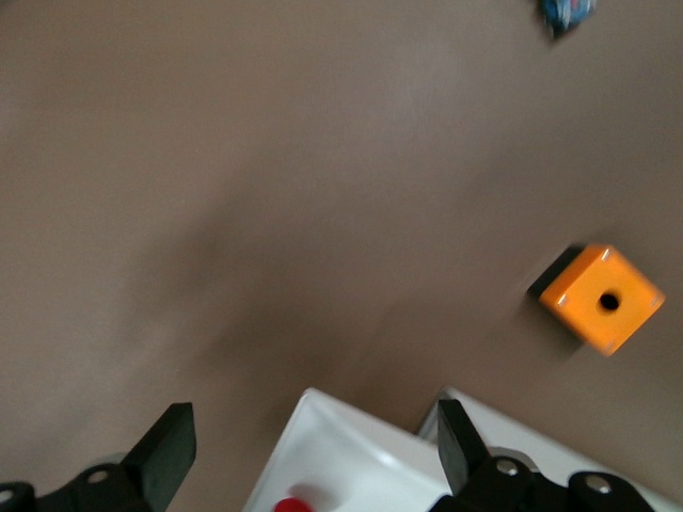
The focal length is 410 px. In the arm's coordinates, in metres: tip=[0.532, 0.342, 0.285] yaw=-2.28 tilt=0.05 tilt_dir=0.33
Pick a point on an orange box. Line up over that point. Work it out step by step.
Orange box: pixel (591, 288)
Where the gripper would land: (342, 287)
Offset right in the image ≈ 0.240 m
Offset up in the image ≈ 0.007 m
Image right, in the arm's axes = (cos(yaw), sin(yaw)) = (cos(-2.28), sin(-2.28)) = (-0.651, -0.759)
Image up, in the arm's axes = (-sin(yaw), cos(yaw)) = (0.759, -0.651)
Move = offset right × image right + offset up × image up = 0.240 × (-0.651, -0.759) + 0.007 × (0.759, -0.651) = (-0.151, -0.187) m
Target = tip + move = (0.532, 0.342) + (-0.151, -0.187) = (0.381, 0.155) m
Distance to move = √((-0.151)² + (-0.187)²) = 0.240 m
Lined up to begin with (within 0.02 m)? 0.240 ≥ 0.02, so no
